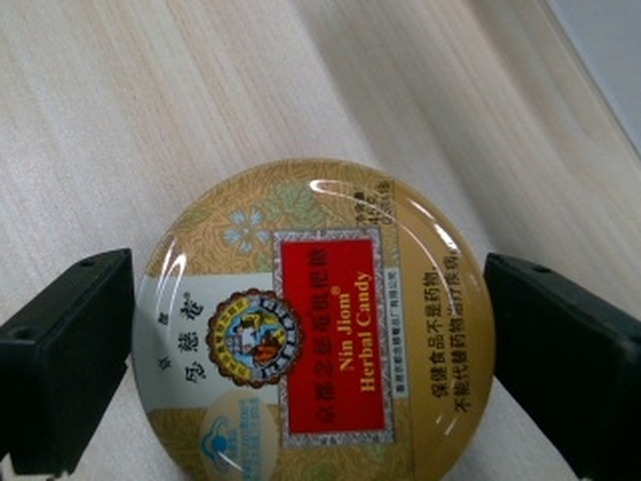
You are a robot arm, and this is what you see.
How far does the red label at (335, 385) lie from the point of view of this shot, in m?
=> Somewhere near 0.082 meters.
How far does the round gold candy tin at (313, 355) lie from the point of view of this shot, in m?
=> Somewhere near 0.082 meters.
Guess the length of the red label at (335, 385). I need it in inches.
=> It's 1.4 inches long.
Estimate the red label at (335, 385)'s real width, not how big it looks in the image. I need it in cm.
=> Close to 1.5 centimeters.
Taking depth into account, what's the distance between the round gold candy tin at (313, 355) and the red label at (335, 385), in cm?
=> 0.7 centimeters or so.
